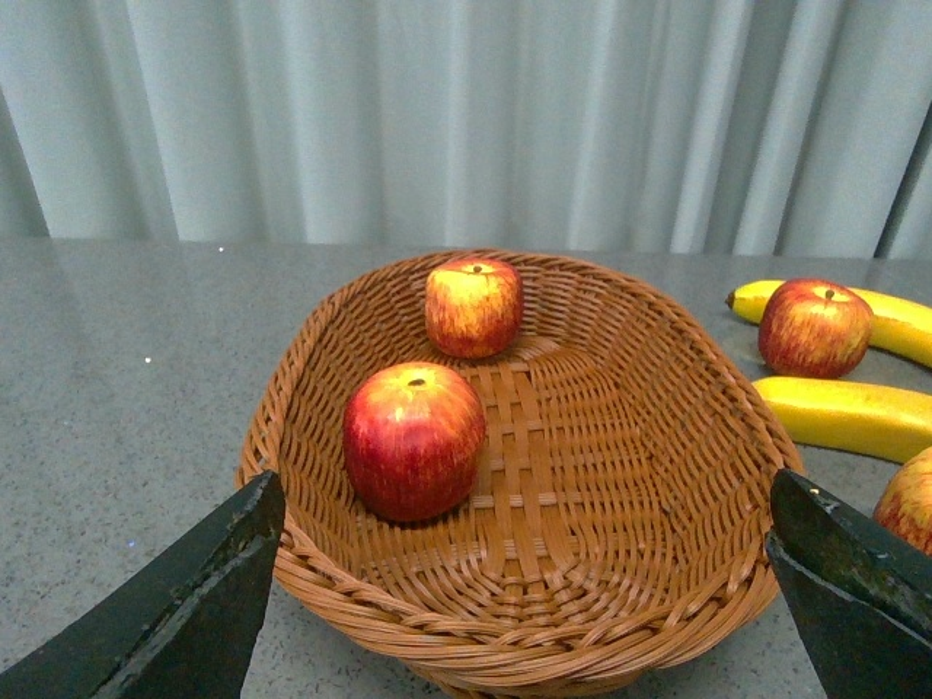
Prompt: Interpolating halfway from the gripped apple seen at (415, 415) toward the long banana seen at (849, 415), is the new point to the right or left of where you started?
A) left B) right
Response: B)

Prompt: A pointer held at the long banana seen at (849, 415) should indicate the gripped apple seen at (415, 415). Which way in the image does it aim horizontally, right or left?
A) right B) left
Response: B)

